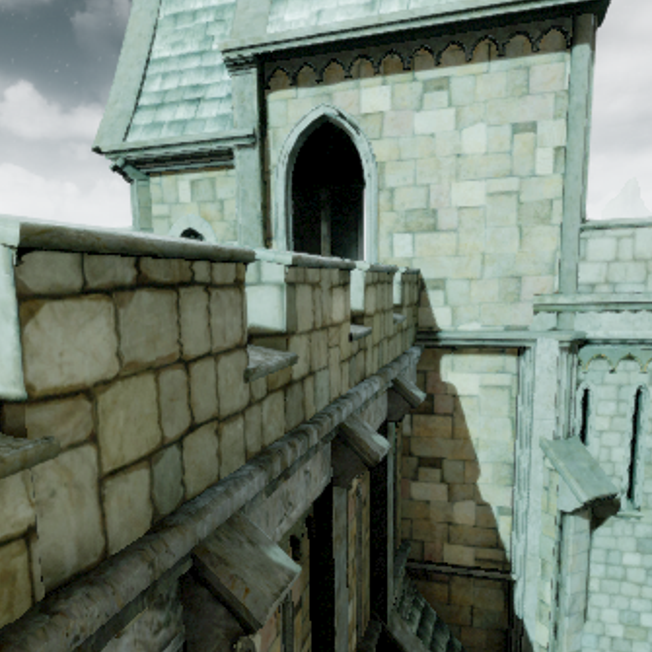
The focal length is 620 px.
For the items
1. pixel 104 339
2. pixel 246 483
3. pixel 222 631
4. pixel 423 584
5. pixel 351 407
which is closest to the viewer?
pixel 104 339

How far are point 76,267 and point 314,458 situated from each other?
12.1 ft

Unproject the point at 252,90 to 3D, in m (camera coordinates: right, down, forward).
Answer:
(-1.53, -4.61, 13.02)

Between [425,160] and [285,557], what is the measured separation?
1016cm

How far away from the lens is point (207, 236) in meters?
13.9

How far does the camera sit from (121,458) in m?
2.79

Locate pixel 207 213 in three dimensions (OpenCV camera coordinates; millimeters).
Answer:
(-2639, -2395, 13854)

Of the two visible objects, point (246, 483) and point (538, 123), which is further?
point (538, 123)

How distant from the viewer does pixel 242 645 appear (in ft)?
15.4

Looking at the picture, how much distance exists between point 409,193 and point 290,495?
8.72 metres

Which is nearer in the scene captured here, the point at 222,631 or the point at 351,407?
the point at 222,631

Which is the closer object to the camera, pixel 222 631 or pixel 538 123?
pixel 222 631

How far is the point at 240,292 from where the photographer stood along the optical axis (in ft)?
13.6

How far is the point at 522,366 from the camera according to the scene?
12191mm

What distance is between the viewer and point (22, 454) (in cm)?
216

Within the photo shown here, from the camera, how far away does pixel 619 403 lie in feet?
39.6

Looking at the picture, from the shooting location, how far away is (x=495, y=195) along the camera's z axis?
1226 cm

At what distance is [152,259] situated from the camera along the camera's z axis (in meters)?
3.10

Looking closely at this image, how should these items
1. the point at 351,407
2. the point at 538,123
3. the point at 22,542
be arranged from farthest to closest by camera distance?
the point at 538,123 > the point at 351,407 > the point at 22,542

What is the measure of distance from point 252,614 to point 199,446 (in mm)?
984

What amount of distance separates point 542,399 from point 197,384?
9.71 metres

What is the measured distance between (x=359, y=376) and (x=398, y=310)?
3.50 m

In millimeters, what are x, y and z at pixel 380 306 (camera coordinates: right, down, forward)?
(731, -227, 8864)
